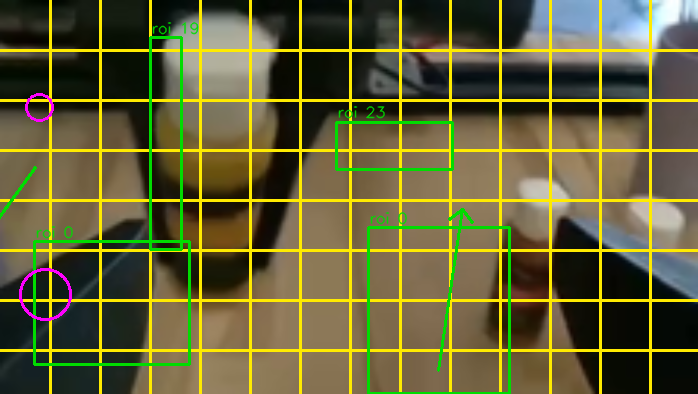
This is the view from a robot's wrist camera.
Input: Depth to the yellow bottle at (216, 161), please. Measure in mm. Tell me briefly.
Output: Looks like 182 millimeters.
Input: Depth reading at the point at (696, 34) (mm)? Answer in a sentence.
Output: The point at (696, 34) sits about 506 millimeters away.
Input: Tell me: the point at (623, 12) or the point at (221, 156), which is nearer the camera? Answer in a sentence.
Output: The point at (221, 156) sits closer.
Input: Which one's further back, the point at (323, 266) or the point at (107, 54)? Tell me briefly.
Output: Farther: the point at (323, 266)
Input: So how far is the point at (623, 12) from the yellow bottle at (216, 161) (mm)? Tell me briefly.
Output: Just about 3078 millimeters.
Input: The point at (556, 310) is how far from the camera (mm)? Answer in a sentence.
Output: I'd say 459 millimeters.
